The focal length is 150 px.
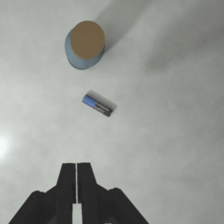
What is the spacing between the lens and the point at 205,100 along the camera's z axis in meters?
0.292

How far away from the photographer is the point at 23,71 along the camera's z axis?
0.670ft

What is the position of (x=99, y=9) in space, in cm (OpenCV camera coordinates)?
(-2.0, -14.5, 21.5)

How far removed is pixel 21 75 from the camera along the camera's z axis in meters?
0.205

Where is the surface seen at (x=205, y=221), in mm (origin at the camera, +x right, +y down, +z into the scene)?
(185, 226, 363)

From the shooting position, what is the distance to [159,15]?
0.239m

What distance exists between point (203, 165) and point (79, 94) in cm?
26.8

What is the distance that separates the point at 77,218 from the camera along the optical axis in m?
0.288

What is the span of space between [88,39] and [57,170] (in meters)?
0.222

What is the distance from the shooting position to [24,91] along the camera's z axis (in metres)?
0.211

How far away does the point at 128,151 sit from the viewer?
0.919ft

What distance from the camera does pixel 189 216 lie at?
35.0 centimetres

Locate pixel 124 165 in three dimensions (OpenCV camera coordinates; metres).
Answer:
(0.019, 0.096, 0.285)

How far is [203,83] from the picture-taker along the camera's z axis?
284 millimetres
